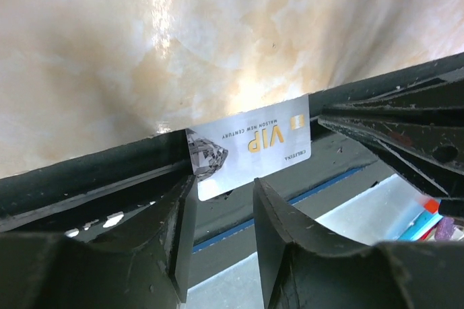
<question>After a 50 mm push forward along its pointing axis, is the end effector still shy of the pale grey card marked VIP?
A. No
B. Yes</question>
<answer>A. No</answer>
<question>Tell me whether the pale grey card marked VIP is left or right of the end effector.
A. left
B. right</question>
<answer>B. right</answer>
